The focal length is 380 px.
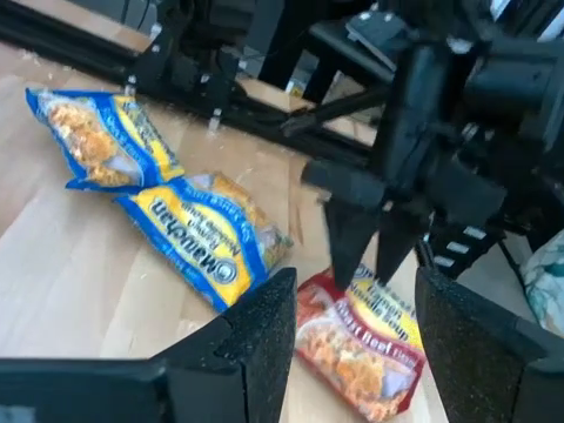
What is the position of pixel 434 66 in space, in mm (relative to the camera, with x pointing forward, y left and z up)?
(287, -119, 113)

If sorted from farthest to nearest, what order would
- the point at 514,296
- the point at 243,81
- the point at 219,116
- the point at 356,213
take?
the point at 514,296, the point at 243,81, the point at 219,116, the point at 356,213

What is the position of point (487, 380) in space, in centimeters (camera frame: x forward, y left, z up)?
(6.5, -3.7, -3.1)

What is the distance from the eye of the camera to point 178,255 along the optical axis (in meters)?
0.334

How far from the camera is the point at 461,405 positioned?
0.246ft

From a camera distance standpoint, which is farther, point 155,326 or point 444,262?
point 444,262

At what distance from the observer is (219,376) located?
0.162 feet

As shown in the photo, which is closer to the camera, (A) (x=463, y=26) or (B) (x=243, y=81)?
(A) (x=463, y=26)

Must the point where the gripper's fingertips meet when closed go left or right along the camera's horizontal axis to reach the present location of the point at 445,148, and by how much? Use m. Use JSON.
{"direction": "right", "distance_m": 0.111}

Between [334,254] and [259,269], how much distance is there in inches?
2.93

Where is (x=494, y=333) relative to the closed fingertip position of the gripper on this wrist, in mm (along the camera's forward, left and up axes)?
(-44, -17, -1)

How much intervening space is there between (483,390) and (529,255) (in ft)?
9.617

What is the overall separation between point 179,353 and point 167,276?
0.293 m

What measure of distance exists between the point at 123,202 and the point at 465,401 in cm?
31.6

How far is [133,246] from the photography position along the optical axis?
0.349m

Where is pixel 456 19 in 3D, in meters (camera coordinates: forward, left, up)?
(0.266, -0.128, 0.141)

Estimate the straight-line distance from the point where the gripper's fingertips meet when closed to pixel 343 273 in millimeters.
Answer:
210

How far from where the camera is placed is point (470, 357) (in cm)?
7.0

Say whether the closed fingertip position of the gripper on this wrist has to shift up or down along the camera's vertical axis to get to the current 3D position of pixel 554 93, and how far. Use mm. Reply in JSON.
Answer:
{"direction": "up", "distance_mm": 99}

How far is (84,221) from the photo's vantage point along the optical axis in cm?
34.8

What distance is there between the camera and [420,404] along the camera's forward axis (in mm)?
344

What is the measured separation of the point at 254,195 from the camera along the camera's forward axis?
464 millimetres

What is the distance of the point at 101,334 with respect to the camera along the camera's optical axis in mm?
286

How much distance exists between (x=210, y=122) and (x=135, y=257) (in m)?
0.242

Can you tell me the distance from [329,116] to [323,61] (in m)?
0.434

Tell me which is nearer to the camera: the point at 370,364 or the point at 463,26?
the point at 463,26

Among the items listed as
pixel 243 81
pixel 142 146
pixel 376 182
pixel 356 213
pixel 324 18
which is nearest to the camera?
pixel 376 182
